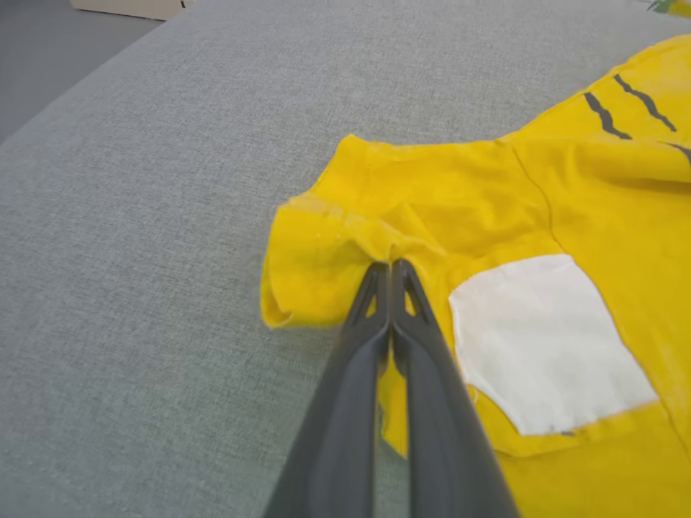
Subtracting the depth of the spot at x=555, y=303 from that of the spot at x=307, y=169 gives 4.8 cm.
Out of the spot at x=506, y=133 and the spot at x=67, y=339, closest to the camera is the spot at x=67, y=339.
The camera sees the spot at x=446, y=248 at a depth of 14.3 cm.
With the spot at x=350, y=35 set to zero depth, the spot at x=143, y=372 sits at -10.2 cm.
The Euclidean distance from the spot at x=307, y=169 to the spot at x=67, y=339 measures 12.5 cm.
